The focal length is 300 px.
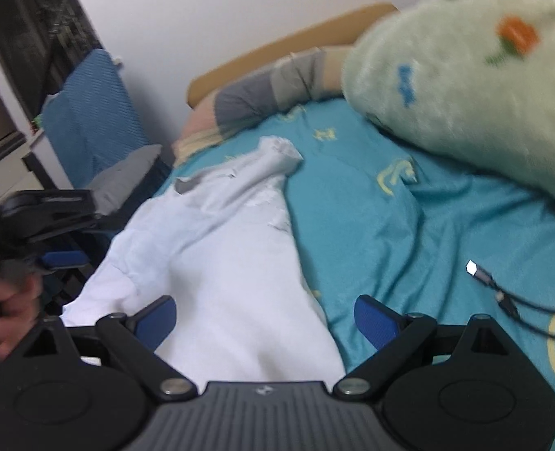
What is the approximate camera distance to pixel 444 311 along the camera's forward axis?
18.2 cm

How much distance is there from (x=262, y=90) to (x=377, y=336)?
0.67 metres

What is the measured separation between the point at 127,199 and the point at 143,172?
12.7 centimetres

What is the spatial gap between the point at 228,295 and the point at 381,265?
0.13 metres

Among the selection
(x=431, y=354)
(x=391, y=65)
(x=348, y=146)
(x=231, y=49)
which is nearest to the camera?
(x=431, y=354)

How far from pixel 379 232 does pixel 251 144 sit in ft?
1.37

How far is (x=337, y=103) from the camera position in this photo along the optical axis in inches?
23.64

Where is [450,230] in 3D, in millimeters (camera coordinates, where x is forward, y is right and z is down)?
(232, 149, 4)

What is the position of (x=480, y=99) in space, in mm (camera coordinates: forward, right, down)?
(205, 177, -109)

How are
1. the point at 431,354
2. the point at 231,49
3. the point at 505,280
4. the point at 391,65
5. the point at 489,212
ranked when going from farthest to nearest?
the point at 231,49 > the point at 391,65 > the point at 489,212 > the point at 505,280 > the point at 431,354

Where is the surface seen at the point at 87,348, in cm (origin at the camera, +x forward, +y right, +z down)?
(7.2, -5.6, 3.7)

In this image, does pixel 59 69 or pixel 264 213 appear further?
pixel 59 69

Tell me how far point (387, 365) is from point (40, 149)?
208.7cm

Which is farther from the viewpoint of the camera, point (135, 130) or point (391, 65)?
point (135, 130)

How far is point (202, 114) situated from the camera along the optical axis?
73.3 centimetres

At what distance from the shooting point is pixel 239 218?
0.33 metres

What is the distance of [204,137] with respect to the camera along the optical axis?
0.71m

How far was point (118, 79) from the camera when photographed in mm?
959

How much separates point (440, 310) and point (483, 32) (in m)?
0.23

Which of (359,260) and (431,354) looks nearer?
(431,354)

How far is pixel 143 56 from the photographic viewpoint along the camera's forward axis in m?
1.04

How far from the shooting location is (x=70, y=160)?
1.28 metres

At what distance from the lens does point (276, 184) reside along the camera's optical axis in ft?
1.27
